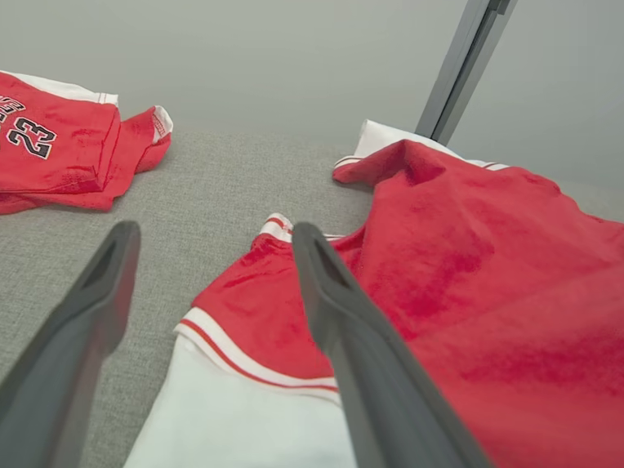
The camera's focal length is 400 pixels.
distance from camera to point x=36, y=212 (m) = 0.239
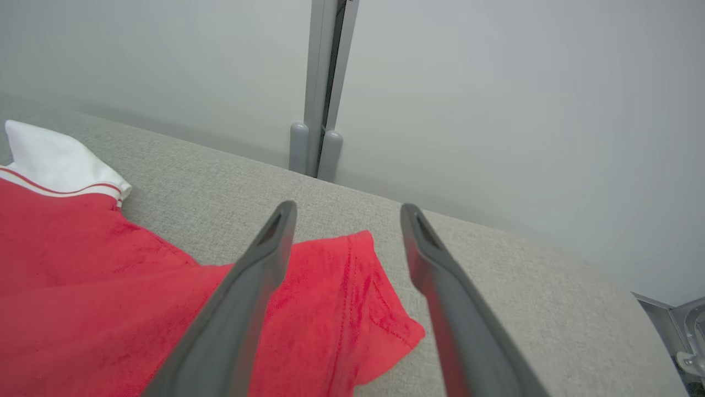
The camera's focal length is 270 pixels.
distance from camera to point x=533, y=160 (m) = 0.500
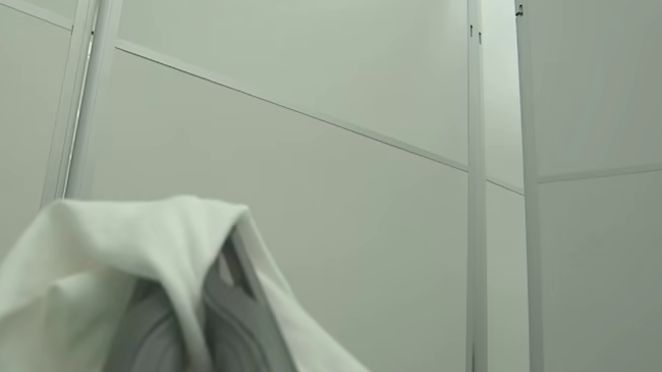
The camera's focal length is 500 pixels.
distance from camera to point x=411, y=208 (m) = 1.198
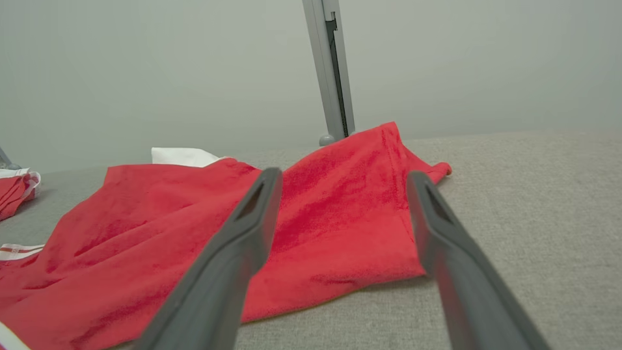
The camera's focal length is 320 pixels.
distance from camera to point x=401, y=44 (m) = 0.602
